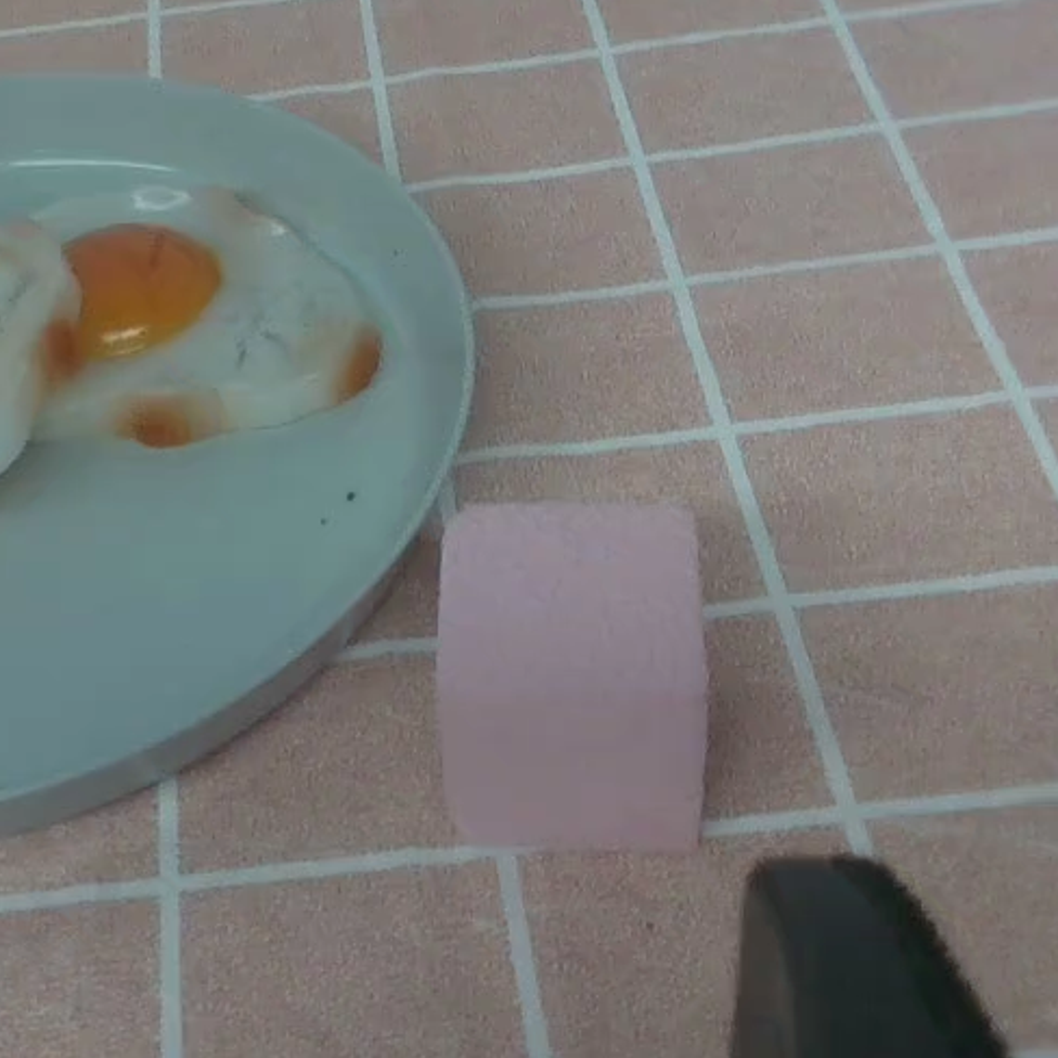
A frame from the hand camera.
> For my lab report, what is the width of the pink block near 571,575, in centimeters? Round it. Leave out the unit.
3
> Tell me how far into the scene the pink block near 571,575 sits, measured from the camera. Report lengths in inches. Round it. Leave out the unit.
10
